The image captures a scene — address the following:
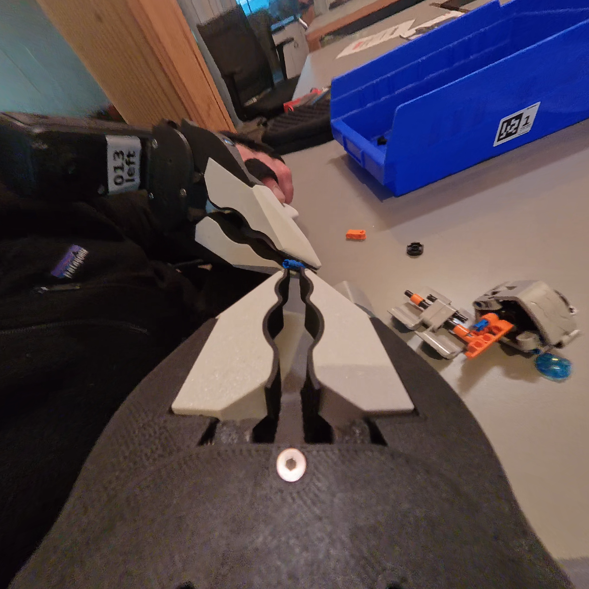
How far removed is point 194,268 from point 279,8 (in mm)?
6661

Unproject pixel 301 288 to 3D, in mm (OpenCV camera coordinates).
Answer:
(4, -3, 131)

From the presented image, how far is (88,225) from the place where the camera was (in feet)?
0.86

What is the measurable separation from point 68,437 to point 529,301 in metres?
0.32

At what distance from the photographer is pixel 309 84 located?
0.90 meters

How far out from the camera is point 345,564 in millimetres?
38

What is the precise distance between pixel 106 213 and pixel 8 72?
100.37 inches

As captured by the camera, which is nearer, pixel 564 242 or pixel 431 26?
pixel 564 242

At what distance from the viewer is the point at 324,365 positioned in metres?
0.08

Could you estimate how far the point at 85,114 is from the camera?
2074mm

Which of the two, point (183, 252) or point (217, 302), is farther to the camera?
point (183, 252)

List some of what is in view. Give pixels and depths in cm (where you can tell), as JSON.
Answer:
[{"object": "small blue pin", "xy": [291, 263]}, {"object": "orange connector", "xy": [355, 235], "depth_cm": 28.8}, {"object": "black ring", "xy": [415, 248]}, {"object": "grey table", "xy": [446, 223], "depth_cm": 26.1}, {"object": "blue bin", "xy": [446, 111], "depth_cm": 24.3}]

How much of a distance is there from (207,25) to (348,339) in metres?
2.74

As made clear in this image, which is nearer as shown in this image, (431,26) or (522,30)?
(522,30)

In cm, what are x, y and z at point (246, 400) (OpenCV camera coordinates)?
(-1.3, 2.8, 6.6)

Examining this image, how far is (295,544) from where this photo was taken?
0.131ft

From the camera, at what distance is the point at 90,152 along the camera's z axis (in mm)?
149

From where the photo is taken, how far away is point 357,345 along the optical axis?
0.272 ft
